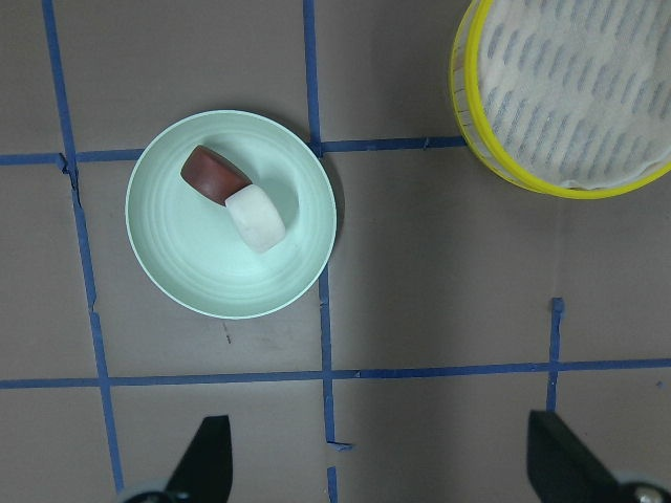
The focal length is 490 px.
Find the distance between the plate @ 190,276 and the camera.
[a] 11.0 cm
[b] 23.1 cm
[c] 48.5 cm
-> [c]
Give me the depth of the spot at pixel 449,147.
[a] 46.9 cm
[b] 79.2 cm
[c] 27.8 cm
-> [a]
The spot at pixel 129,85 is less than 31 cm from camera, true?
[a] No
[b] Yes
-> [a]
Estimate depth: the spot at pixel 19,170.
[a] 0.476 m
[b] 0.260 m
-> [a]
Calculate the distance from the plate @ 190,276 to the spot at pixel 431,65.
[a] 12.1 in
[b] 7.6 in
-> [a]
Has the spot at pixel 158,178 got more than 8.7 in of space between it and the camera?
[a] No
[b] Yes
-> [b]
